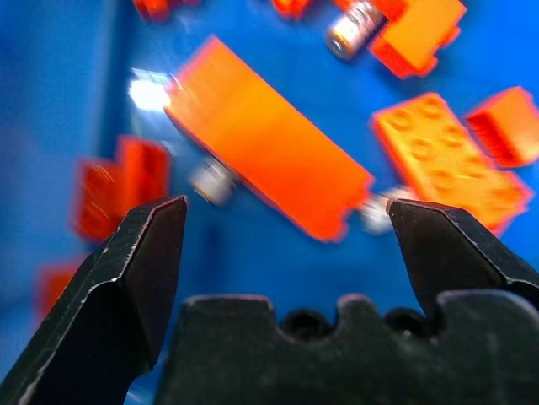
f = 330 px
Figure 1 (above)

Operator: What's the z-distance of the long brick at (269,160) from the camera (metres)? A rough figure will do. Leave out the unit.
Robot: 0.11
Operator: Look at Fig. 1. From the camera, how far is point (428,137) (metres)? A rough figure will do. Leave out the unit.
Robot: 0.13
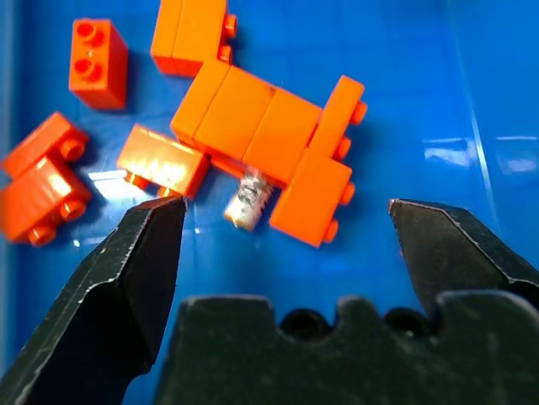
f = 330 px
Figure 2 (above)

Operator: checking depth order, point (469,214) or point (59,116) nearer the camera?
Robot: point (469,214)
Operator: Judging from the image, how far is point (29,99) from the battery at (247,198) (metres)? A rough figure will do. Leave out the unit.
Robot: 0.10
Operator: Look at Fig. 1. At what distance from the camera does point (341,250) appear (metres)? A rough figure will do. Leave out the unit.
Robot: 0.13
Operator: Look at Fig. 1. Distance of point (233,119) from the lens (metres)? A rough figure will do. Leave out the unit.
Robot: 0.11
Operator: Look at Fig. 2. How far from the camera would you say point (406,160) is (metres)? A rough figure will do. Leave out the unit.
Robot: 0.14
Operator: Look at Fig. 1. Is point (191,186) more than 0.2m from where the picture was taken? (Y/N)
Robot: N
